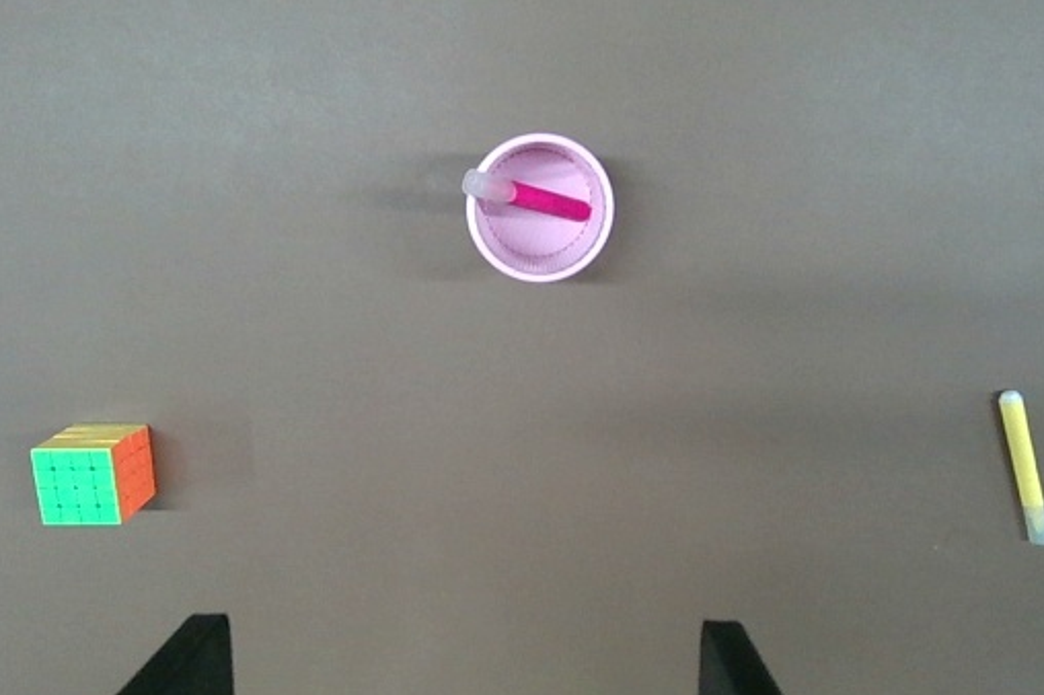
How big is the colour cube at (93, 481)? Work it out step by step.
Real size ≈ 7.9 cm
Edge pixels: (93, 424), (93, 525)
Apparent size = 525 − 424 = 101 px
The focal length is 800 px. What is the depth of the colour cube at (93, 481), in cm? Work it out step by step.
Distance from the camera = focal length × real size ÷ apparent size = 800 × 7.9 ÷ 101 = 62.6 cm
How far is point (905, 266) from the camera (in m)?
0.589
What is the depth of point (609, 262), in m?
0.591
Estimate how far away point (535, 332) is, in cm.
60.4
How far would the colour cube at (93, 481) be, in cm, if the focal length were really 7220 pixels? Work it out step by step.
Distance from the camera = focal length × real size ÷ apparent size = 7220 × 7.9 ÷ 101 = 564.7 cm
